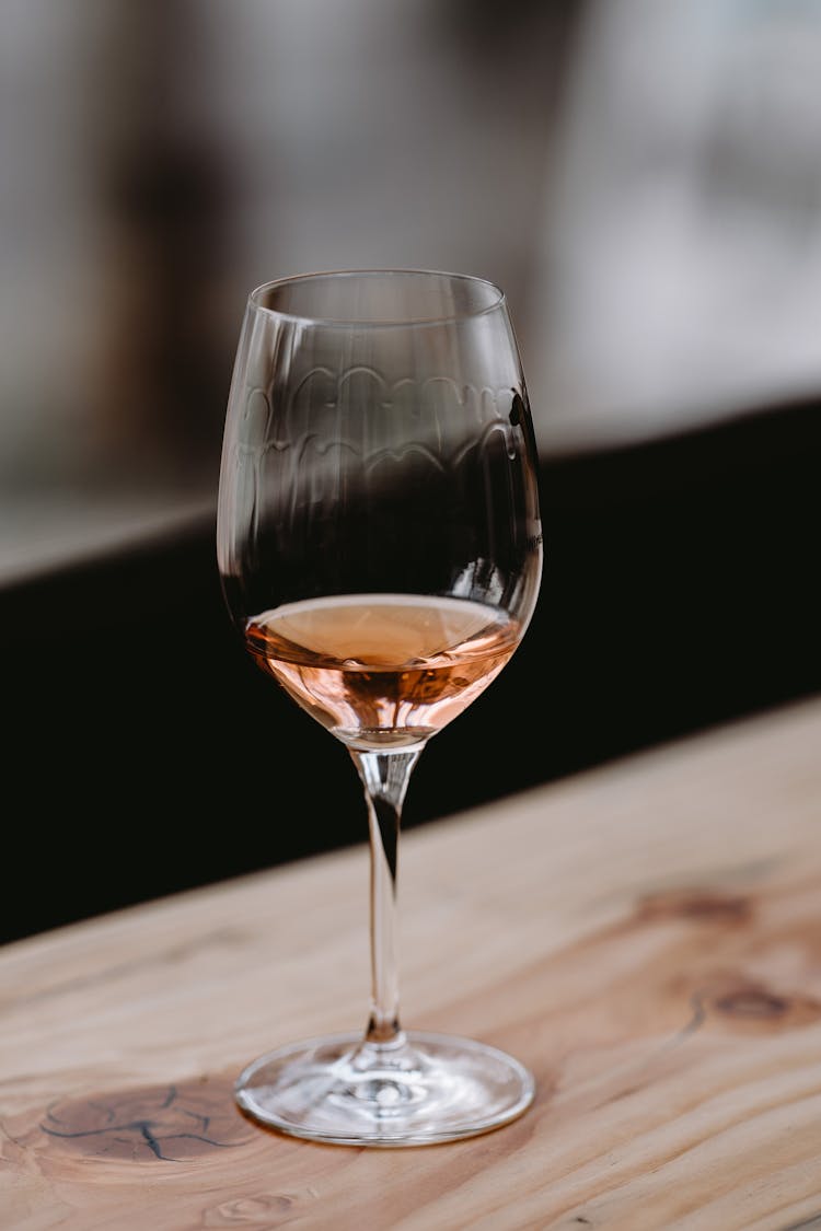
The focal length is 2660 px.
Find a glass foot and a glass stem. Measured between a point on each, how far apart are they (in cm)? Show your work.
Glass foot: at (385, 1090), depth ≈ 67.8 cm
Glass stem: at (384, 879), depth ≈ 67.8 cm
Difference across the image ≈ 5.4 cm
Depth difference = 67.8 − 67.8 = 0.0 cm
Total distance = √(difference across the image² + depth difference²) = √(5.4² + 0.0²) = 5.4 cm
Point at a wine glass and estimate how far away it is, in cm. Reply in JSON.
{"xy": [383, 614], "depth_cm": 64.8}
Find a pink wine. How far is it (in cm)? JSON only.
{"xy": [384, 661], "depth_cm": 65.0}
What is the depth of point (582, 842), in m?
0.841
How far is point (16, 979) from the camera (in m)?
0.737
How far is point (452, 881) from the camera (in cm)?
81.3
